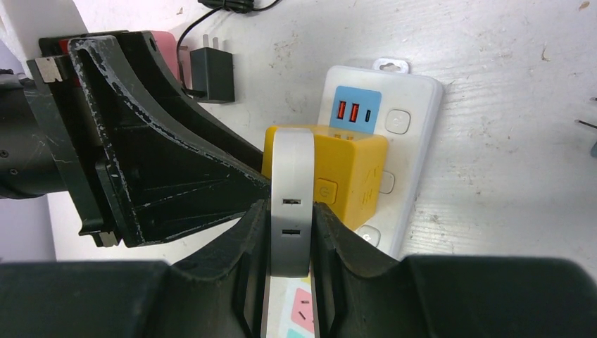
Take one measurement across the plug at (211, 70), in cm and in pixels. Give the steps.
Actual size ≈ 5.2 cm
Endpoints: (210, 47), (214, 103)
Size in pixels = √((214 - 210)² + (103 - 47)²) = 56 px
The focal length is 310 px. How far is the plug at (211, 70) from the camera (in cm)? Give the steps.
Distance from the camera = focal length × actual size / size in pixels = 310 × 5.2 / 56 = 28.8 cm
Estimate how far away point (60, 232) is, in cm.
59.3
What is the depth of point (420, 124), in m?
0.194
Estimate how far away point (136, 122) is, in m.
0.140
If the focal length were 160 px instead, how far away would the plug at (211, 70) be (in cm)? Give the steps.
Distance from the camera = focal length × actual size / size in pixels = 160 × 5.2 / 56 = 14.9 cm
